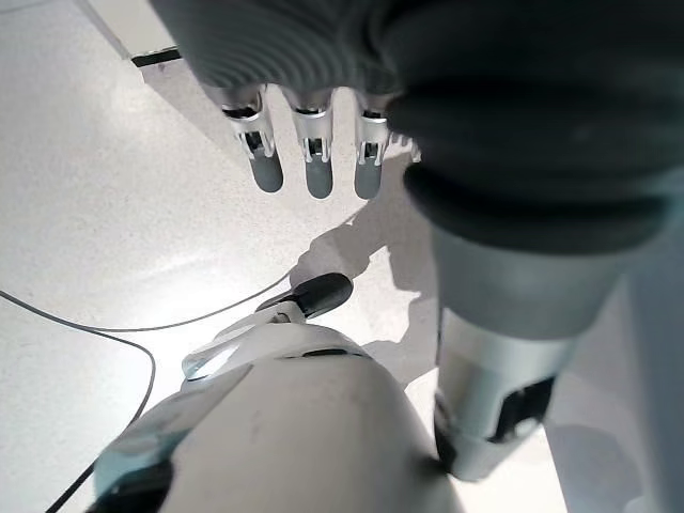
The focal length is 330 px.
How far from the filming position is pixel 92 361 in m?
0.617

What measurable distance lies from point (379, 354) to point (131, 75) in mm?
716

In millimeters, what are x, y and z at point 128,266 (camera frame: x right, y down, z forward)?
(-394, -33, 623)

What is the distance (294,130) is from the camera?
25.39 inches

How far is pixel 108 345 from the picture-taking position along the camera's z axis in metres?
0.619

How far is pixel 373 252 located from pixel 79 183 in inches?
22.47

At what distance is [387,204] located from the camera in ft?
2.175

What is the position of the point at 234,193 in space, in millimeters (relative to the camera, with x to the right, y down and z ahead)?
(-199, -177, 638)

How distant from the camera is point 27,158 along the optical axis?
0.603 meters

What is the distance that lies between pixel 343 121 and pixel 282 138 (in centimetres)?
12.7

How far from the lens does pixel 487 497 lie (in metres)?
0.698

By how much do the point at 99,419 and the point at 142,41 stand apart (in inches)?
26.81

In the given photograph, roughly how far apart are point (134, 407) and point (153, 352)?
0.111 meters

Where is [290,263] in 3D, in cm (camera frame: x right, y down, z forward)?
(-9.3, -4.2, 65.1)

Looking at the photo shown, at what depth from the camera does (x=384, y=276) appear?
66.8 centimetres

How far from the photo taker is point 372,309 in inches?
26.41

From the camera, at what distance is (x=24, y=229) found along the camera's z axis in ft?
1.992

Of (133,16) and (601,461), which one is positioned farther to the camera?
(601,461)

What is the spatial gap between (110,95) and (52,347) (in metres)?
0.481
